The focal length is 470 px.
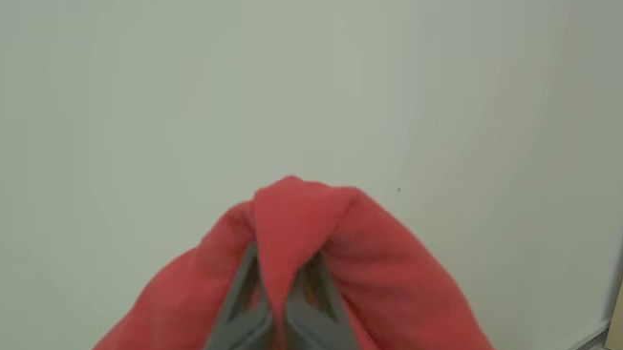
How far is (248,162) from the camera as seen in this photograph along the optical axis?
19.60 inches

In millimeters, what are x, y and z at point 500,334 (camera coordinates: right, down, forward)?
(360, 304, 863)

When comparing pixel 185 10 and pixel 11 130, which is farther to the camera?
pixel 185 10

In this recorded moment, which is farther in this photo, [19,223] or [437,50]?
[437,50]

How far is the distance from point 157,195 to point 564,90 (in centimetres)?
77.6

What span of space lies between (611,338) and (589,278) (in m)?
0.23

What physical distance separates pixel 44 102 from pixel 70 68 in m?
0.04

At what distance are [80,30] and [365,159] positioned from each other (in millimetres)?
359

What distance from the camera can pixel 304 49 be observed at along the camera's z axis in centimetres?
52.4

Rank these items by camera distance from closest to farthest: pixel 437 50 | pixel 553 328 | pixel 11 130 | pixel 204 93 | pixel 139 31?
1. pixel 11 130
2. pixel 139 31
3. pixel 204 93
4. pixel 437 50
5. pixel 553 328

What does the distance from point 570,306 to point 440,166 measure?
60.0 centimetres

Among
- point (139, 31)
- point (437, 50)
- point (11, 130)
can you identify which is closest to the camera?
point (11, 130)

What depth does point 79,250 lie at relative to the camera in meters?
0.39

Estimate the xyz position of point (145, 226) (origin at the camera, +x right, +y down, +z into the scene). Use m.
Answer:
(-0.159, 0.050, 0.430)

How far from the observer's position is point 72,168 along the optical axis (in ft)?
1.26

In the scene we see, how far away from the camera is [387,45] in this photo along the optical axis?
1.961ft

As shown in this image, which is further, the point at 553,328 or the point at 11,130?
the point at 553,328

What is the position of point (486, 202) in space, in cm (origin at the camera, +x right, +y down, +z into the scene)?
(28.8, 4.8, 77.7)

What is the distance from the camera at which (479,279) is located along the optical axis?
79.5cm

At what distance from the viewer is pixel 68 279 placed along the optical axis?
38.7 cm

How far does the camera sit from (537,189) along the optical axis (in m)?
0.87

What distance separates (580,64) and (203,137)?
2.539ft

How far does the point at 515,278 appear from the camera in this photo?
868 mm
